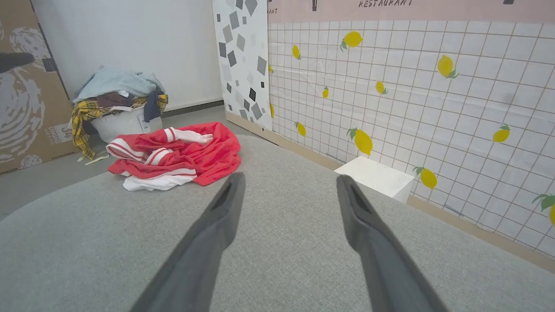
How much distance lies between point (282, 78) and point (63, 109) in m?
1.234

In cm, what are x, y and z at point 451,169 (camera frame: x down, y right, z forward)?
(4.3, 54.2, 69.9)

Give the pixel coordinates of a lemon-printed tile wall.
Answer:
(405,85)

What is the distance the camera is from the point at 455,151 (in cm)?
67.4

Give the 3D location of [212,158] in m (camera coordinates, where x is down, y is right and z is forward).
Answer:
(0.005, -0.115, 0.410)

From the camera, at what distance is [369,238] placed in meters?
0.073

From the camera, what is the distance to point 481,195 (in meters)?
0.655

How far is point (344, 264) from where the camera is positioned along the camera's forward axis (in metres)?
0.243

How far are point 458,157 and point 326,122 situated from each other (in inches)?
19.85

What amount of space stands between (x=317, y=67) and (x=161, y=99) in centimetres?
93.9

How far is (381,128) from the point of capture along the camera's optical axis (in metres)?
0.836

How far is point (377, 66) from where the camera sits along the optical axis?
30.44 inches

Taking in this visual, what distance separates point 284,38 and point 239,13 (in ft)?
1.185

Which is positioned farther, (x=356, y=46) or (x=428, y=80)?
(x=356, y=46)

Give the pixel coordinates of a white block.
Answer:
[377, 179]

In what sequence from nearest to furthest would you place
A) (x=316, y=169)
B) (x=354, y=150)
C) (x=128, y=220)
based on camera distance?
(x=128, y=220) < (x=316, y=169) < (x=354, y=150)

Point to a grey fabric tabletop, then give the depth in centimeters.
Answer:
(287, 254), 25.6 centimeters

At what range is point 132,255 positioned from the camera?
264 millimetres

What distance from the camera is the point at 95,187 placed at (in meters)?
0.407

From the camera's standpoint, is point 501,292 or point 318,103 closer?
point 501,292
